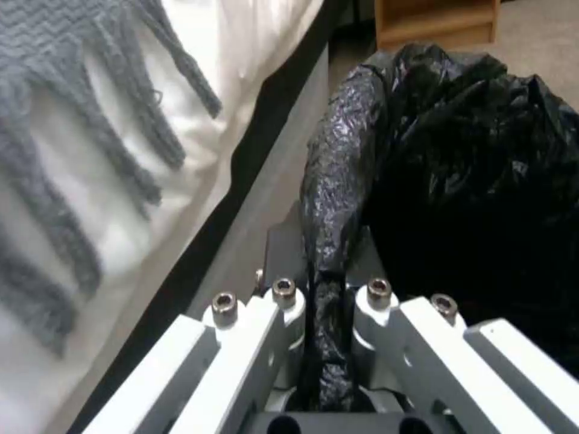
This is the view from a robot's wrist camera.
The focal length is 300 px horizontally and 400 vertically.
Is the gap between the camera and the point at <351, 59> smaller than 300 cm?
Answer:
yes
The point at <225, 31> is how far from the camera?
Answer:
32.2 cm
Which object has the greater depth, the point at <66, 345> or the point at <442, 31>?
Answer:
the point at <442, 31>
What depth would a depth sensor at the camera report for the point at <213, 266>?
Answer:
40.2 cm
At what distance from the camera does the point at <220, 228> appear?
Answer:
41.5 cm
What's the z-distance of the point at <100, 177> from the camera?
Answer:
19.2 cm
The point at <225, 31> is how far from the point at <213, 266>?
Answer:
22.2 cm
Estimate how far the point at <351, 59> lies from the point at <220, 228> in the physical scene.
Answer:
104.0 cm
